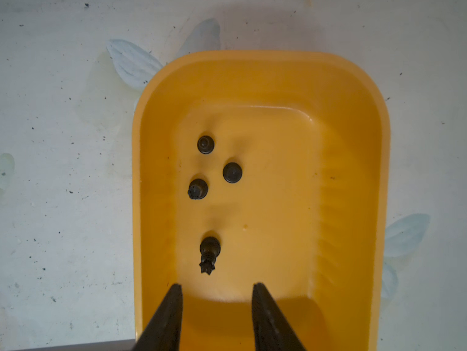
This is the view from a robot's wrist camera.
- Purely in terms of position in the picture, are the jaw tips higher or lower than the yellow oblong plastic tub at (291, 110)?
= lower
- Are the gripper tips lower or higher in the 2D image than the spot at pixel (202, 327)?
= higher
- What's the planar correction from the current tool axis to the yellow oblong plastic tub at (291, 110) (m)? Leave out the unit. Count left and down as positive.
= (-0.070, -0.054)
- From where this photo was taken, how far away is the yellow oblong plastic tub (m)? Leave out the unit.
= 0.187
